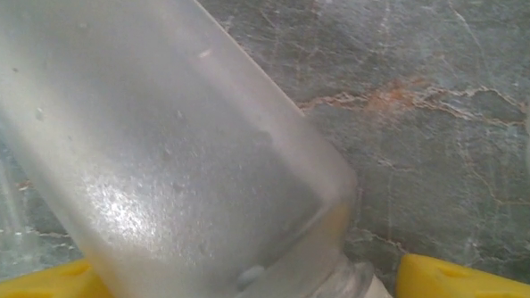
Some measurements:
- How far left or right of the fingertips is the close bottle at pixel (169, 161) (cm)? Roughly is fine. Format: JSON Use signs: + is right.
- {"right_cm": -2}
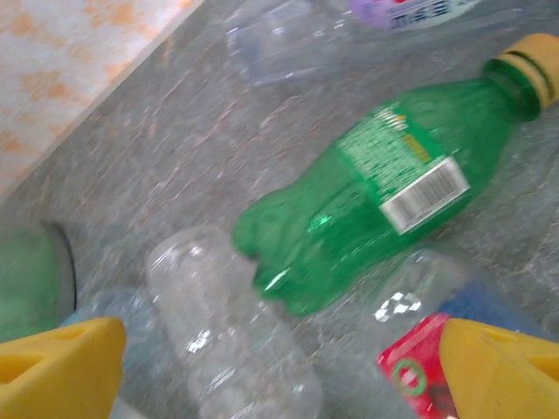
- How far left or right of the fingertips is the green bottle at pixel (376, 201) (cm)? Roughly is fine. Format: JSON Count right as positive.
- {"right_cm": 4}
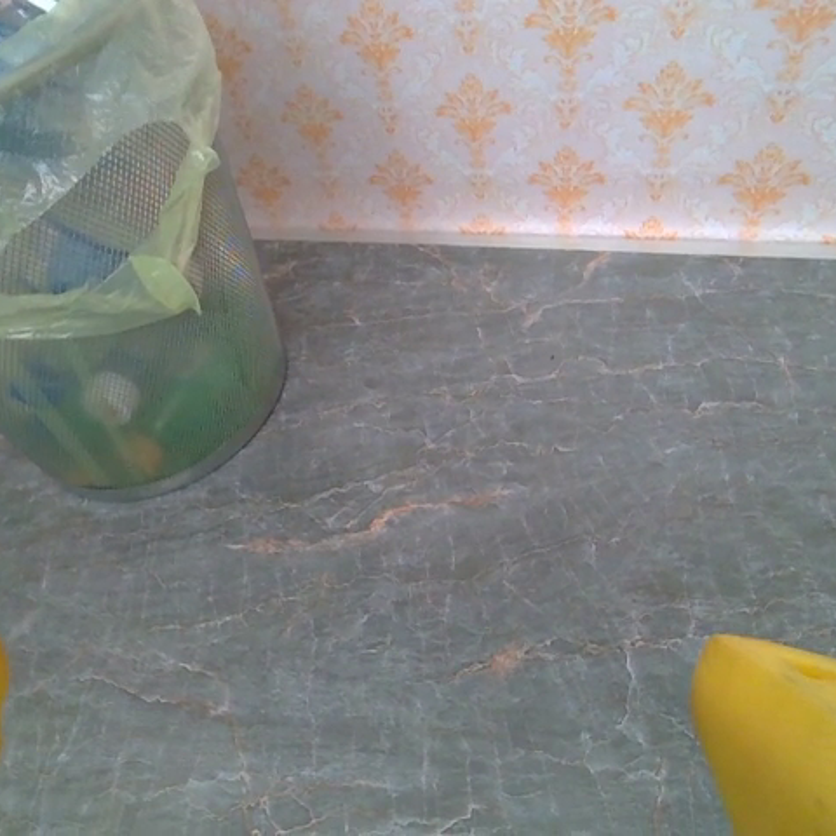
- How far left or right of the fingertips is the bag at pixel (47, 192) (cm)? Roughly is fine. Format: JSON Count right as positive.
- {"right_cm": -13}
